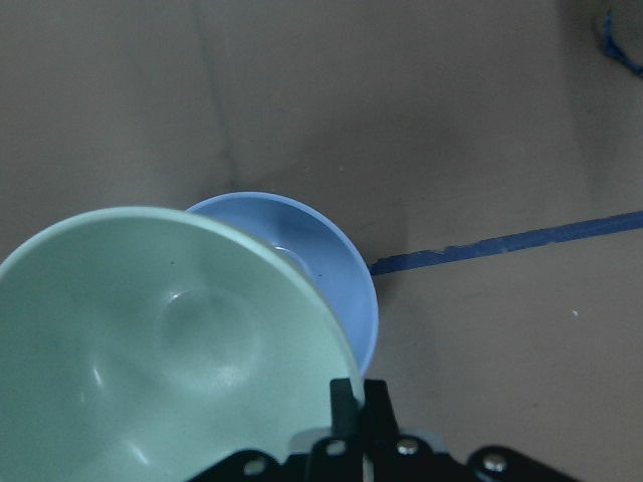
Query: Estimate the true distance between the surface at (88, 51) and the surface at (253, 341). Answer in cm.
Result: Approx. 20.2 cm
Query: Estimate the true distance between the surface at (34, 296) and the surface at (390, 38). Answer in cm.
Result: Approx. 20.3 cm
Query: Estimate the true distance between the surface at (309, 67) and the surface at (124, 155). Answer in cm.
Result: Approx. 12.1 cm
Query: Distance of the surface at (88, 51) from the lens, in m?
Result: Approx. 0.266 m
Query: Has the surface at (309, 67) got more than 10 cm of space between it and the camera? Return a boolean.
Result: True
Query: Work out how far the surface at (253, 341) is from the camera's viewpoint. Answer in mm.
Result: Approx. 180 mm
